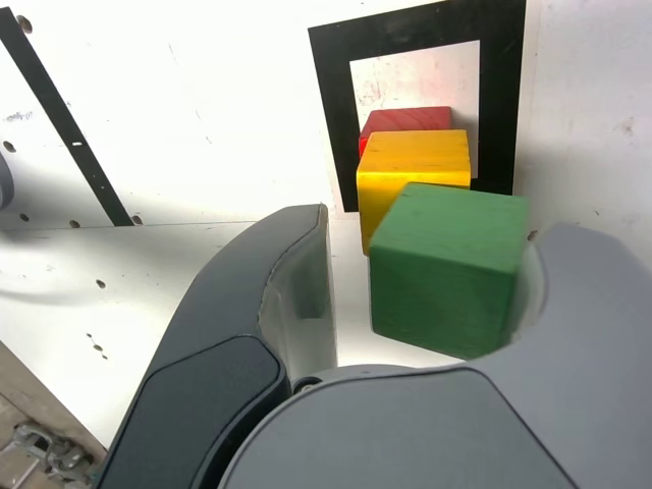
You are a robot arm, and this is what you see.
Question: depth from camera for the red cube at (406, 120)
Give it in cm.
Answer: 19.9 centimetres.

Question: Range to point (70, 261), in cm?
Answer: 35.5 centimetres.

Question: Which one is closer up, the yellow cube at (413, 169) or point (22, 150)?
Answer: The yellow cube at (413, 169).

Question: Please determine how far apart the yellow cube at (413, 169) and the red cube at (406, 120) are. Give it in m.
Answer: 0.070 metres.

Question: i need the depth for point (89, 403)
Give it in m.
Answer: 0.545 metres.

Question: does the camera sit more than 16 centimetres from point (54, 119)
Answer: Yes.

